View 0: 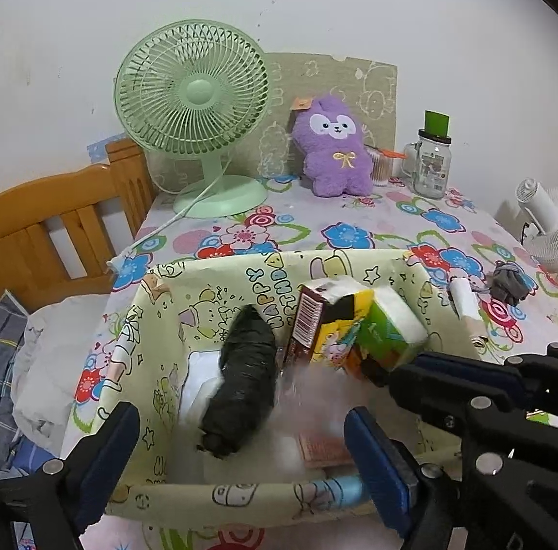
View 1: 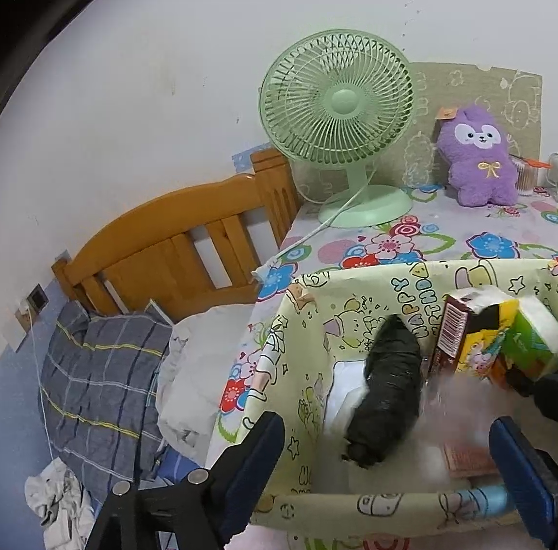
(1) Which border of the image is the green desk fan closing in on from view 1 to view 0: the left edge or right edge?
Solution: left edge
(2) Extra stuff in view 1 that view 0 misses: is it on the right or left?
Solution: left
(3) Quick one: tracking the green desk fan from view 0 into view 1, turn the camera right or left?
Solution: right
